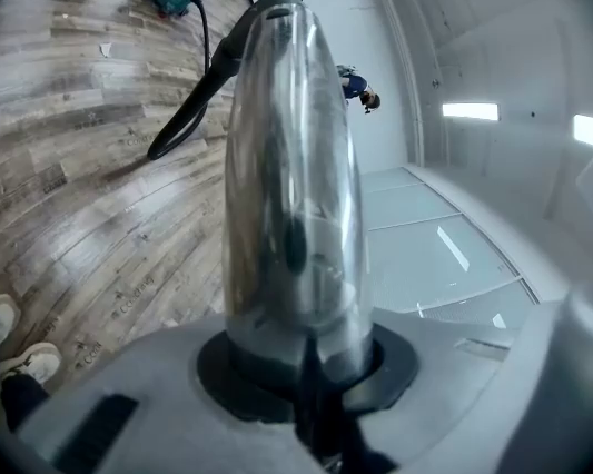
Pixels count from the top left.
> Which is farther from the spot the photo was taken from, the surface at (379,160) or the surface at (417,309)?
the surface at (379,160)
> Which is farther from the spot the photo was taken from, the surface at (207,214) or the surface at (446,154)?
the surface at (446,154)
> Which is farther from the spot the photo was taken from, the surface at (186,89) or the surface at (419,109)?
the surface at (419,109)
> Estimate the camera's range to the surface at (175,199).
79.8 cm
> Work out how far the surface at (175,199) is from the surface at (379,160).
398.5 cm
